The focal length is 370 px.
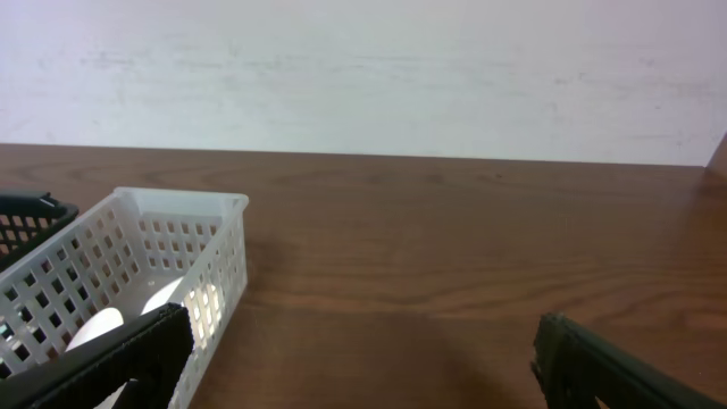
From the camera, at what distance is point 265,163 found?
0.59 metres

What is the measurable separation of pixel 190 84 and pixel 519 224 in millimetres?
515

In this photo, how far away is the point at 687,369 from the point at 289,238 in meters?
0.37

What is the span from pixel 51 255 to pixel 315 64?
405 mm

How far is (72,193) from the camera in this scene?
490 millimetres

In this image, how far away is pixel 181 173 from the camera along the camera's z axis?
548 mm

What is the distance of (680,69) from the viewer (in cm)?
53.8

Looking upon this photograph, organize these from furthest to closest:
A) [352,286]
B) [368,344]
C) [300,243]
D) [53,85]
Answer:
[53,85], [300,243], [352,286], [368,344]

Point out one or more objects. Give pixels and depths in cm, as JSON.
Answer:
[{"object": "white basket", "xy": [172, 261], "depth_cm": 34.5}, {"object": "pale wall", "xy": [364, 68], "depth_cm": 54.8}]

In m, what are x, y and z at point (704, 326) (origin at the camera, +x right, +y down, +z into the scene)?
(0.299, 0.107, 0.317)

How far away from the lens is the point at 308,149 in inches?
24.37

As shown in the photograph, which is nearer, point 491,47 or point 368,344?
point 368,344

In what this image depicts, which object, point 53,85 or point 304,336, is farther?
point 53,85

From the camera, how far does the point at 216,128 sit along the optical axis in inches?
23.73

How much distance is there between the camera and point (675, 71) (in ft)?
1.77

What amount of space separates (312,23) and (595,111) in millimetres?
453

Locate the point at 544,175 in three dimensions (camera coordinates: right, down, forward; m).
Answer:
(0.286, -0.042, 0.568)

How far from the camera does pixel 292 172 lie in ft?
1.84
